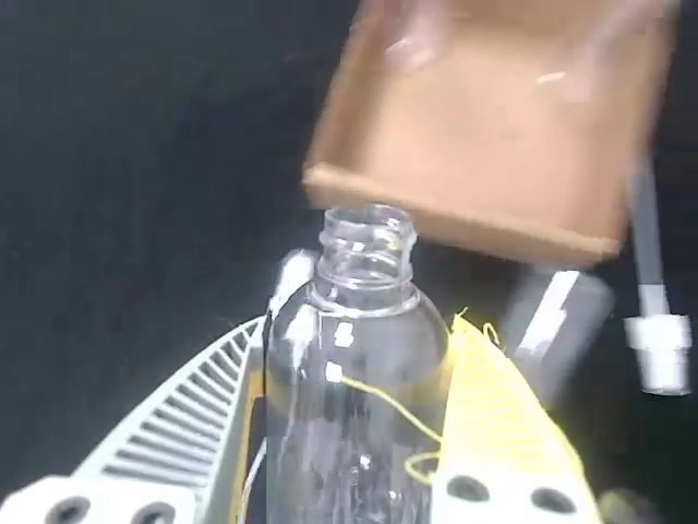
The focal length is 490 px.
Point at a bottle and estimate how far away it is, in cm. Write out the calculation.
Pixel: (357, 371)
Opposite edges: (266, 364), (448, 364)
Size in pixels = 448 - 266 = 182 px
Real size ≈ 4.4 cm
Distance from the camera = focal length * real size / size in pixels = 490 * 4.4 / 182 = 11.8 cm
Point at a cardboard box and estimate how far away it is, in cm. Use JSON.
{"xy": [505, 168], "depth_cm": 30.6}
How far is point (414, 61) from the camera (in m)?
0.323
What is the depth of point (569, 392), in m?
0.278
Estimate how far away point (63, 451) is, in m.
0.288
